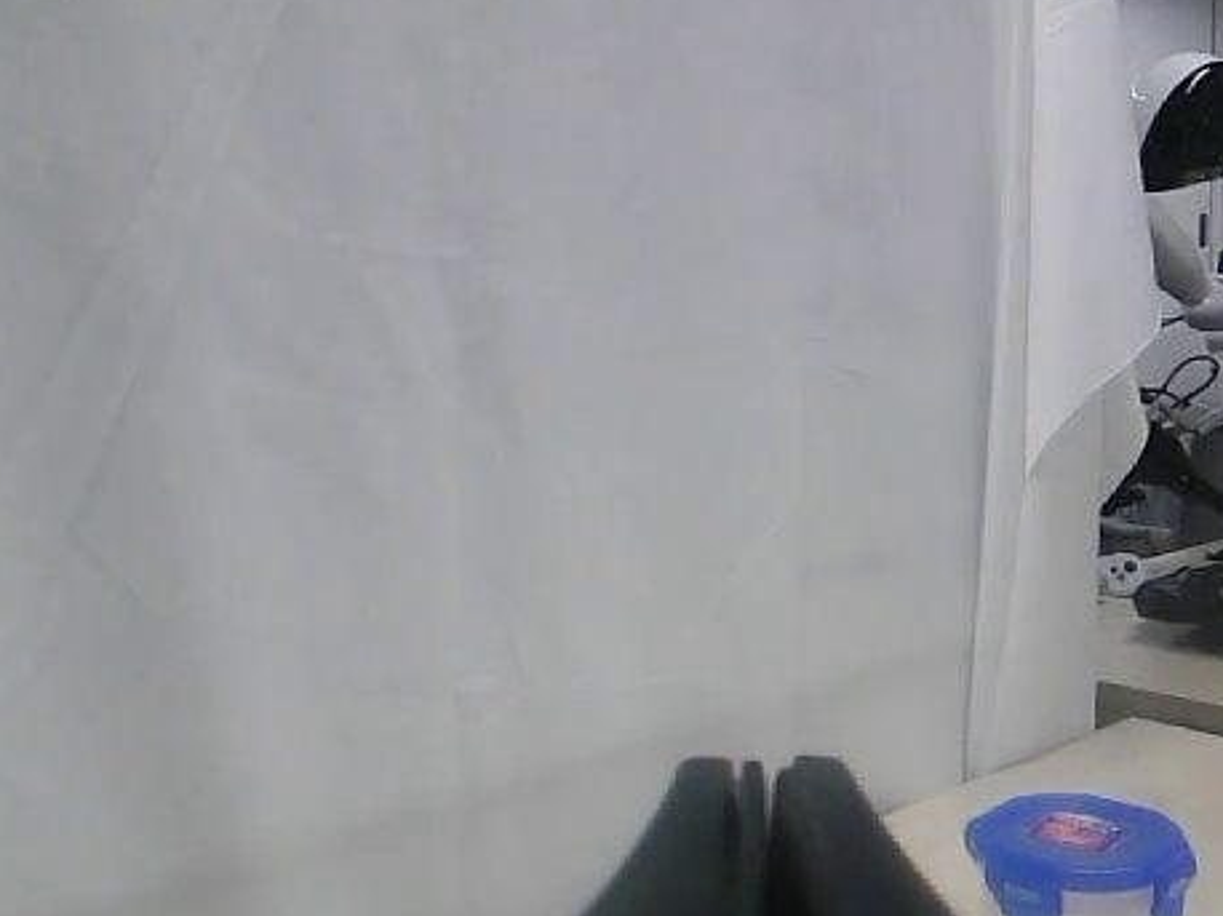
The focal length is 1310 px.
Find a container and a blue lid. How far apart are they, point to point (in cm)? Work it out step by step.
Container: at (1090, 874), depth ≈ 50.8 cm
Blue lid: at (1042, 847), depth ≈ 52.8 cm
Offset in the image plane ≈ 1.5 cm
Depth offset = 52.8 − 50.8 = 2.0 cm
Distance = √(offset in the image plane² + depth offset²) = √(1.5² + 2.0²) = 2.5 cm
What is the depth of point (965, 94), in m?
0.955
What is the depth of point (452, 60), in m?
0.697
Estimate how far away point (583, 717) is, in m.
0.834
